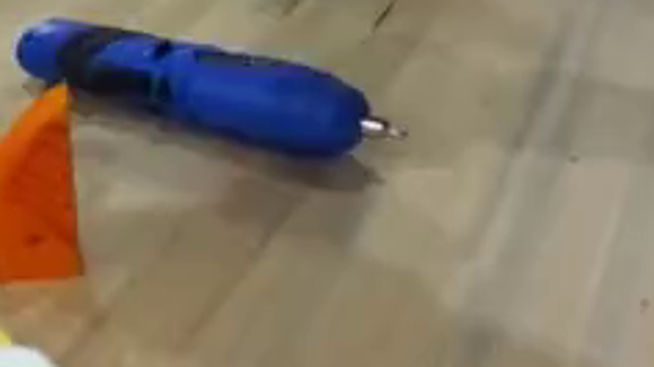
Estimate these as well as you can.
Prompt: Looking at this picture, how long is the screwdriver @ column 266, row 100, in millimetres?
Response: 221 millimetres

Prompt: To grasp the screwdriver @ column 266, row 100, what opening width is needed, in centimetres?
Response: 4.1 centimetres

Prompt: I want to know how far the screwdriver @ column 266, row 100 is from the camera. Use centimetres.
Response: 51.4 centimetres

